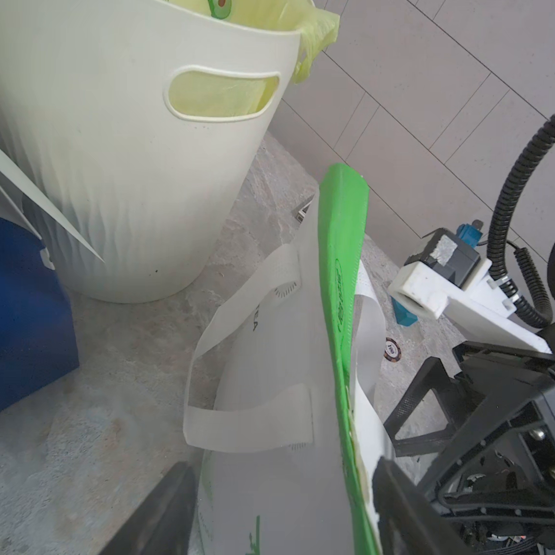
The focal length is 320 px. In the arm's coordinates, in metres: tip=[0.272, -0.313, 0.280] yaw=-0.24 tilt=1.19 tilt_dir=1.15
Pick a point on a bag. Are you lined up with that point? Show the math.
Bag: pixel (292, 436)
Going straight down, the gripper lands at: (165, 536)
Error right in the picture: about 0.025 m
Error up in the picture: about 0.025 m
Picture right, in the arm's axes = (cos(yaw), sin(yaw)) = (cos(-0.24), sin(-0.24)) = (0.971, -0.238)
Picture up, in the arm's axes = (-sin(yaw), cos(yaw)) = (0.238, 0.971)
Move = error right * picture right + error up * picture up = 0.025 * (0.971, -0.238) + 0.025 * (0.238, 0.971) = (0.030, 0.018) m
Goal = tip + move = (0.272, -0.313) + (0.030, 0.018) = (0.302, -0.295) m
Length of the move = sqrt(0.030^2 + 0.018^2) = 0.035 m
Lined up (within 0.02 m)? 0.035 >= 0.02, so no
